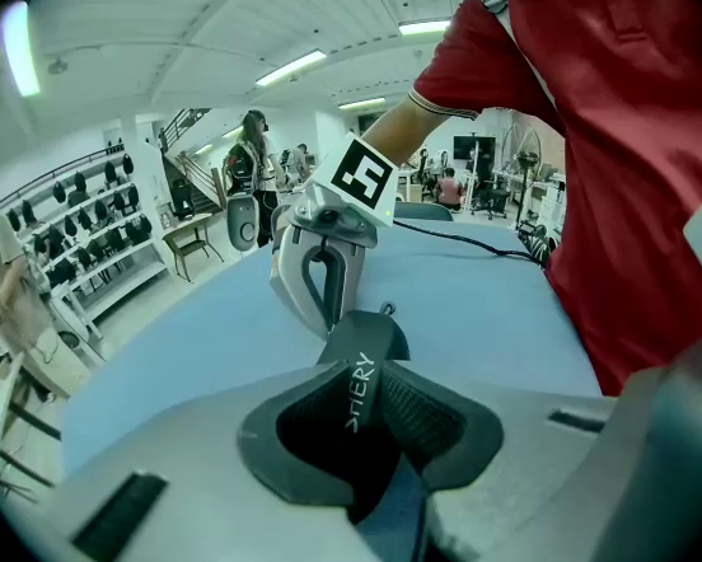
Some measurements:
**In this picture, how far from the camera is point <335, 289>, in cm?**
Approx. 19.3 centimeters.

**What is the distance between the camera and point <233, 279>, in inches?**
Approx. 14.3 inches.

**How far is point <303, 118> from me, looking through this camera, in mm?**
Approx. 3860 millimeters.

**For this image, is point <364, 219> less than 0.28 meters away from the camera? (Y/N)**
Y.

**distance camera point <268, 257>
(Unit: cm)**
Approx. 42.2 centimeters.

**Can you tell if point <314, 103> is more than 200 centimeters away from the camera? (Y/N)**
Y.

